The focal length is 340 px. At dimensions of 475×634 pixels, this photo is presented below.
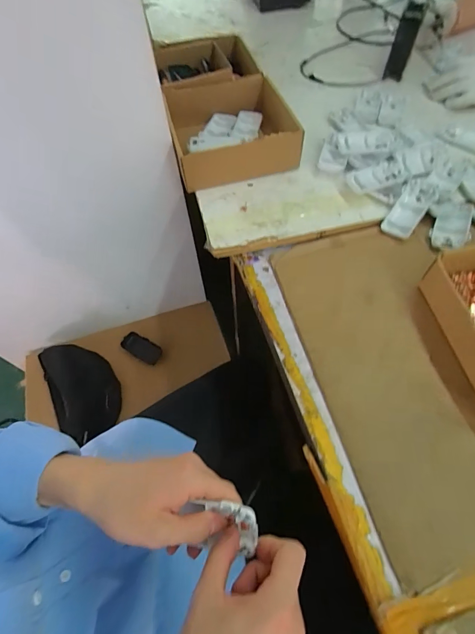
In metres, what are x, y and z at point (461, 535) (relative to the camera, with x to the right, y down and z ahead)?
(0.222, 0.216, 0.339)

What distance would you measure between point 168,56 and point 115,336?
0.651 metres

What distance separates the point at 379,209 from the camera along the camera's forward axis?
21.46 inches

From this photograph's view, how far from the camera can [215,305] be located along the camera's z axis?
3.118 feet

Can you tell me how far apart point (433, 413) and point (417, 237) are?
0.267 metres

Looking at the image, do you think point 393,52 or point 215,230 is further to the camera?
point 393,52

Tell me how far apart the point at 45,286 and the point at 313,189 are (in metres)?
0.574

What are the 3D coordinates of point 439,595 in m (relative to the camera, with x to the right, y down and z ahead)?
(0.186, 0.256, 0.315)

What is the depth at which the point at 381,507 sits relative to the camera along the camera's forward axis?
365mm

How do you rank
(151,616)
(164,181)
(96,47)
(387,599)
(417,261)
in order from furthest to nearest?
(164,181), (417,261), (96,47), (151,616), (387,599)

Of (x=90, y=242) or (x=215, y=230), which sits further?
(x=90, y=242)

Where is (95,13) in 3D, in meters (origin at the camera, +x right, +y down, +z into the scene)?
(-0.157, -0.334, 0.378)

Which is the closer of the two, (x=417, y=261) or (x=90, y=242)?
(x=417, y=261)

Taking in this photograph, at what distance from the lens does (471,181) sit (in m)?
0.557

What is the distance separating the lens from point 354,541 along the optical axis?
1.138 feet

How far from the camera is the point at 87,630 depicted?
323 millimetres

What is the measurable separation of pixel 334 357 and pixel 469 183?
0.386 metres

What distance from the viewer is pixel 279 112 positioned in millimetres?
629

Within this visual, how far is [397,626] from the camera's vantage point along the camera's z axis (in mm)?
309

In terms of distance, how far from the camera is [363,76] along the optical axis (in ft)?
2.420

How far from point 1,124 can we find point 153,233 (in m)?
0.293

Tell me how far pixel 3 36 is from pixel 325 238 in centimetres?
47.3

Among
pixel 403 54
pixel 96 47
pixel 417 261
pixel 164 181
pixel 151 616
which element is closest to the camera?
pixel 151 616
